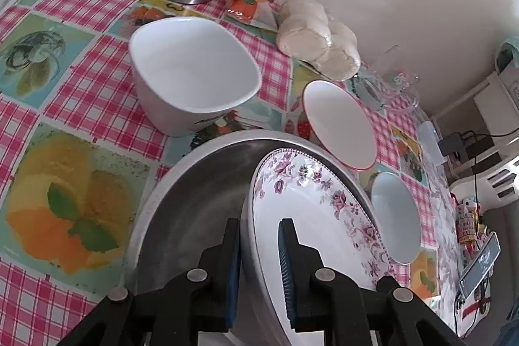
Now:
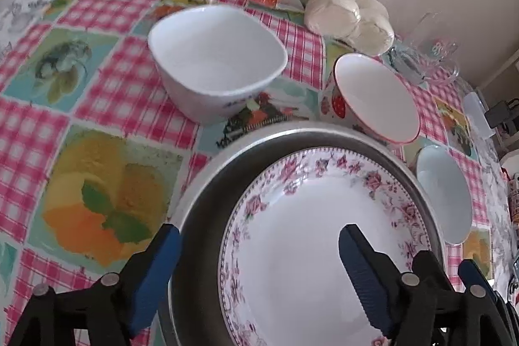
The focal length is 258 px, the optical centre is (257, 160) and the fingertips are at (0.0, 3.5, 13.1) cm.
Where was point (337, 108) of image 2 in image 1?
[302, 133]
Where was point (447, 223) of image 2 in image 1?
[395, 242]
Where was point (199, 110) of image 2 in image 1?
[171, 123]
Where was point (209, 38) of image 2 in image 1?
[188, 50]
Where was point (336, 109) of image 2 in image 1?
[301, 133]
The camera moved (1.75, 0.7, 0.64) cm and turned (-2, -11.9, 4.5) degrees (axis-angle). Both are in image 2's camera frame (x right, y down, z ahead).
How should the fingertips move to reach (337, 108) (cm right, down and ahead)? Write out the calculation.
In image 1: (302, 133)
Lens distortion: too large to triangulate
Estimated depth ≈ 22.2 cm
Right of the camera ≈ 7.2 cm
Down from the camera ≈ -4.7 cm
Offset = (right, down, depth) - fingertips = (7.2, -4.7, 22.2) - (0.0, 3.5, 13.1) = (7.2, -8.2, 9.1) cm
Is that point where the fingertips would close? no
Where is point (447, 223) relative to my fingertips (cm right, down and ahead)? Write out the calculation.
In image 1: (395, 242)
Lens distortion: too large to triangulate
Estimated depth ≈ 22.9 cm
Right of the camera ≈ 21.5 cm
Down from the camera ≈ 7.2 cm
Offset = (right, down, depth) - fingertips = (21.5, 7.2, 22.9) - (0.0, 3.5, 13.1) = (21.5, 3.7, 9.8) cm
Is that point where the fingertips would close? no
